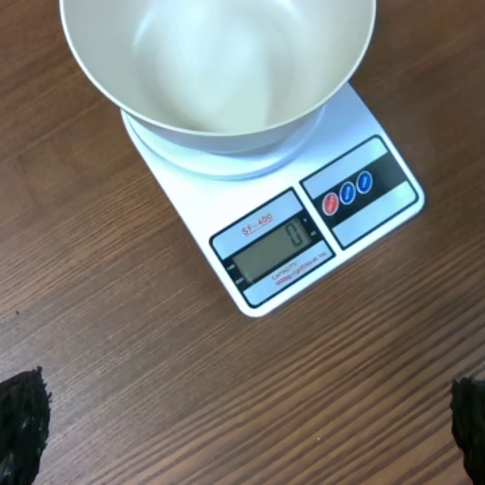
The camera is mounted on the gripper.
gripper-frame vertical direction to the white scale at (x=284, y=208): down
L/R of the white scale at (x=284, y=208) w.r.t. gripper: right
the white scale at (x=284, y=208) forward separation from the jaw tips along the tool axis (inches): 8.0
